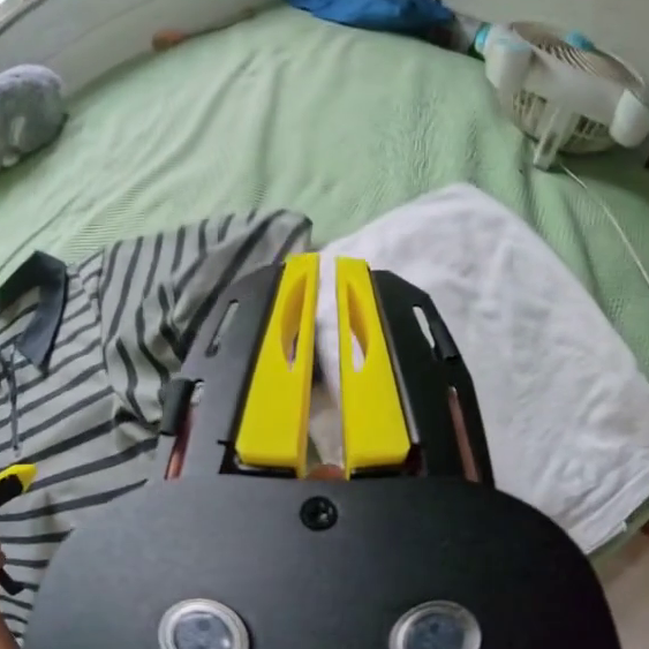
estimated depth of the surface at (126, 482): 285 mm.
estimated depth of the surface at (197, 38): 796 mm.
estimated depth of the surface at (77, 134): 669 mm.
